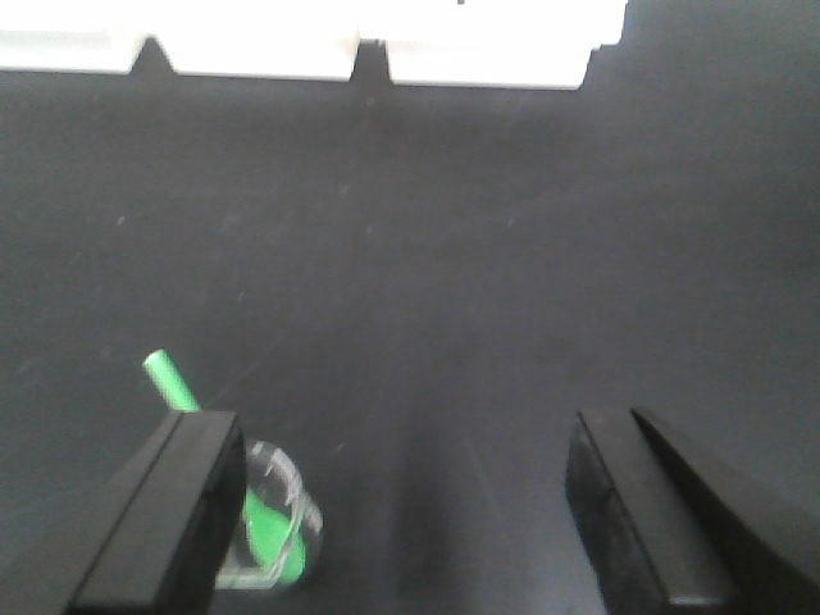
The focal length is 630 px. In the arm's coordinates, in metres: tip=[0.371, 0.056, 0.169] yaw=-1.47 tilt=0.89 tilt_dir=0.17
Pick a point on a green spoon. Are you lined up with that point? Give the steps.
Green spoon: at (265, 524)
Going straight down, the gripper lands at: (435, 561)
Offset right in the image: about -0.065 m
Offset up in the image: about 0.011 m
Image right, in the arm's axes = (cos(yaw), sin(yaw)) = (cos(-1.47), sin(-1.47)) = (0.101, -0.995)
Image up, in the arm's axes = (-sin(yaw), cos(yaw)) = (0.995, 0.101)
Move = offset right * image right + offset up * image up = -0.065 * (0.101, -0.995) + 0.011 * (0.995, 0.101) = (0.004, 0.066) m
New position = tip + move = (0.371, 0.056) + (0.004, 0.066) = (0.375, 0.122) m
Distance to move = sqrt(0.004^2 + 0.066^2) = 0.066 m
Lined up (within 0.02 m)? 0.066 >= 0.02, so no
